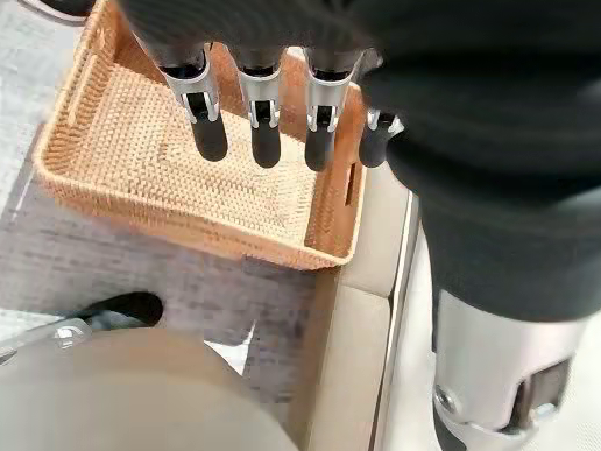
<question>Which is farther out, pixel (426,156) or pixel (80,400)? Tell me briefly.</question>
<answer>Pixel (80,400), by depth.</answer>
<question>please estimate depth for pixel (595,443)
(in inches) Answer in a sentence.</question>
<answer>That's 12.6 in.</answer>
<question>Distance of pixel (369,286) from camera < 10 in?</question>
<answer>no</answer>
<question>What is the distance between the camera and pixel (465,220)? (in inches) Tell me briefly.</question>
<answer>2.4 in from the camera.</answer>
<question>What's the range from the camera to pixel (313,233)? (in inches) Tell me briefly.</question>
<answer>About 21.5 in.</answer>
